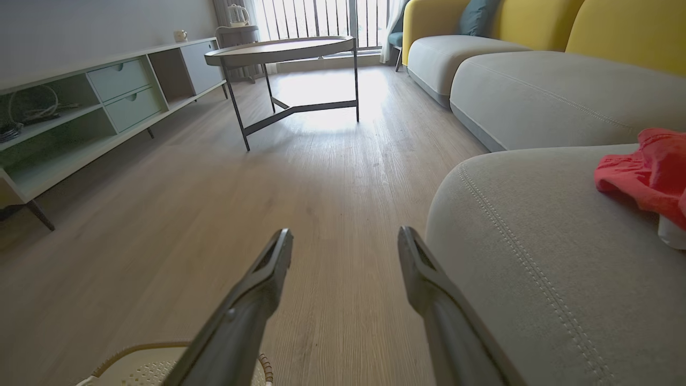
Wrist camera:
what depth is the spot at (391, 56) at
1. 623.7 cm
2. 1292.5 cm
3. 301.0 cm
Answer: 3
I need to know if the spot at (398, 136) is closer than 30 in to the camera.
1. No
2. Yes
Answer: 1
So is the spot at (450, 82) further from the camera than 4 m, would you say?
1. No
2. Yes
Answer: 1
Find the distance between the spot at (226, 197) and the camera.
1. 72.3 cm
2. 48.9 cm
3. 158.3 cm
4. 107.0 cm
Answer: 4
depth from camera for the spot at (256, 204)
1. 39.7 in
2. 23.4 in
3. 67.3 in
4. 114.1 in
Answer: 1
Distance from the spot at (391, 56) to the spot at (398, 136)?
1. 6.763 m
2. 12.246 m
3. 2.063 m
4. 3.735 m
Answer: 3
